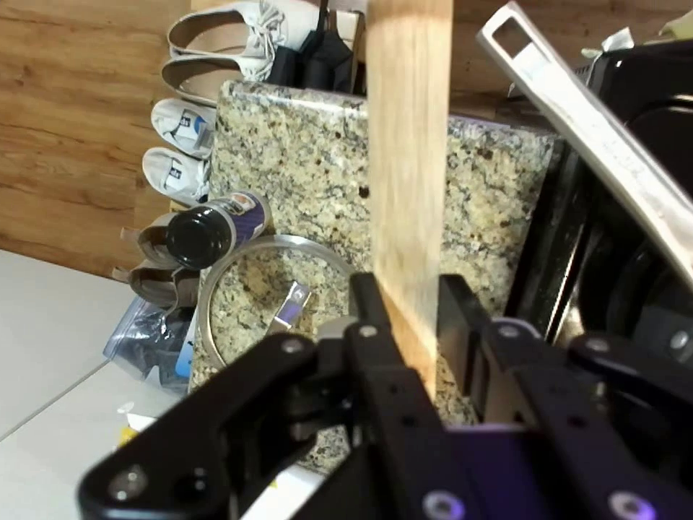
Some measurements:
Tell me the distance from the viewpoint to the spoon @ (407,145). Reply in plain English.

Close to 15.6 cm.

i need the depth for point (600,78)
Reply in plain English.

It's roughly 35.1 cm from the lens.

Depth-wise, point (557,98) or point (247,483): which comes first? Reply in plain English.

Looks like point (247,483).

